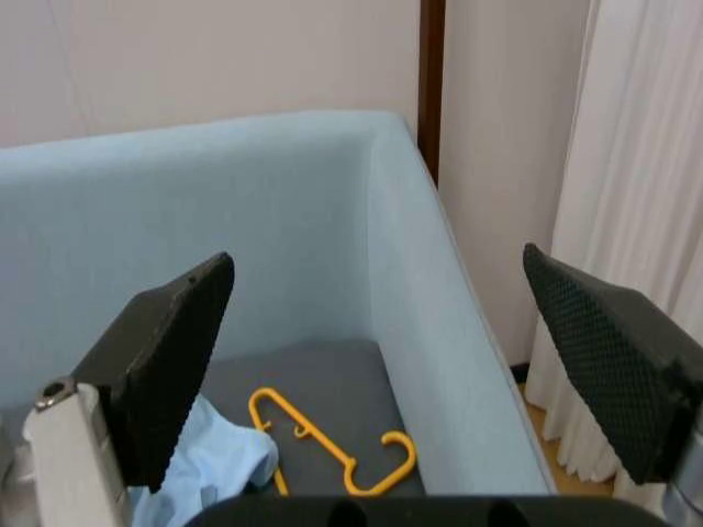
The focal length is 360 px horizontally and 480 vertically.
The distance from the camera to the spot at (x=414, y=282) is 54.3 cm.
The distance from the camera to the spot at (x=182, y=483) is 48.7 cm.
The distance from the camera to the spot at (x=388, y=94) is 83.7 cm.
